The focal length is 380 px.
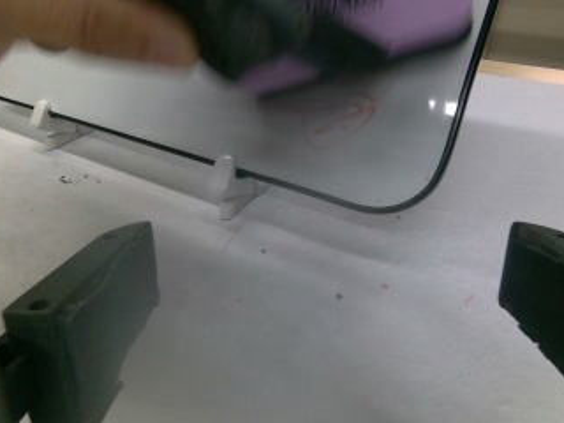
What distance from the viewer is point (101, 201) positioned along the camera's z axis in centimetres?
23.8

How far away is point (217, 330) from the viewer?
0.17 m

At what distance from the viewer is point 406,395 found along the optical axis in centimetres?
13.8

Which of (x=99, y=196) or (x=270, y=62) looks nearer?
(x=270, y=62)

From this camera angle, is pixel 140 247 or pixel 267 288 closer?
pixel 140 247

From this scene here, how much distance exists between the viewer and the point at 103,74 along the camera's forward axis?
0.26m

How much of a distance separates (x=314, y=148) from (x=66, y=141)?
0.21 m

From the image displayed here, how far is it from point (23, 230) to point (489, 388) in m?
0.25

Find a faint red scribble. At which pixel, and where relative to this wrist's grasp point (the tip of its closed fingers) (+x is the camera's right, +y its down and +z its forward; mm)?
(341,115), offset (16, -53, 72)

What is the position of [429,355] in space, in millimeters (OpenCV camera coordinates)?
(58, 57, 150)

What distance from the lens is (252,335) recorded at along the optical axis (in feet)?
0.53

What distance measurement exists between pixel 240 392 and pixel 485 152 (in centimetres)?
21.6

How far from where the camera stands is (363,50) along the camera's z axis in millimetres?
151

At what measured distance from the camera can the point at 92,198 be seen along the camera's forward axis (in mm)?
242

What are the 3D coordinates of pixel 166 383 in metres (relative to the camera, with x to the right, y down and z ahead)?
(-0.044, 0.066, 0.149)

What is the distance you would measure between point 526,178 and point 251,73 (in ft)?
0.64

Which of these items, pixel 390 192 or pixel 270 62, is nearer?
pixel 270 62

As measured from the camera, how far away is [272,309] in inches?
6.73
